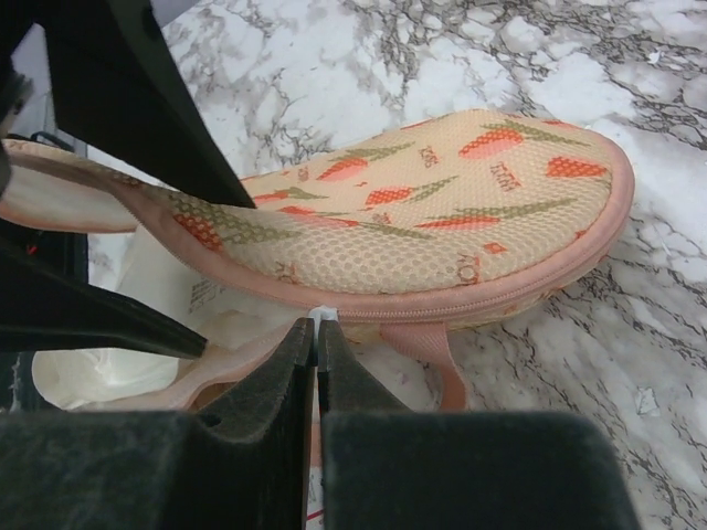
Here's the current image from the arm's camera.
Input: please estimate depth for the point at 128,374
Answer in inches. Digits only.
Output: 7.4
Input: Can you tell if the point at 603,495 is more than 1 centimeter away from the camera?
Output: Yep.
